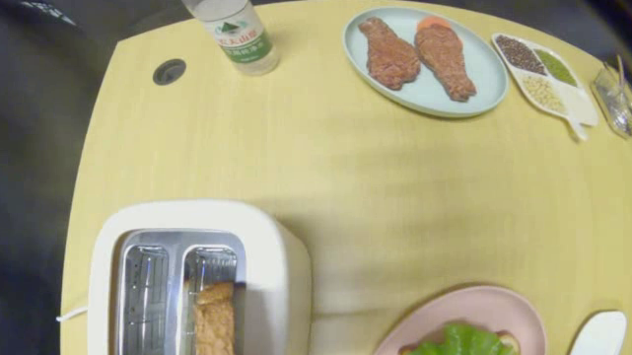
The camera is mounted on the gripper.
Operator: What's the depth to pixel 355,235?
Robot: It's roughly 31.7 centimeters from the lens.
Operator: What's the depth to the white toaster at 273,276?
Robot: It's roughly 14.4 centimeters from the lens.
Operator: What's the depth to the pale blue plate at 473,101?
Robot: It's roughly 34.4 centimeters from the lens.
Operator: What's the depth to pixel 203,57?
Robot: It's roughly 44.1 centimeters from the lens.
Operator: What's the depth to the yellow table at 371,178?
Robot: It's roughly 33.8 centimeters from the lens.
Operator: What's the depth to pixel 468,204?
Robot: It's roughly 31.6 centimeters from the lens.
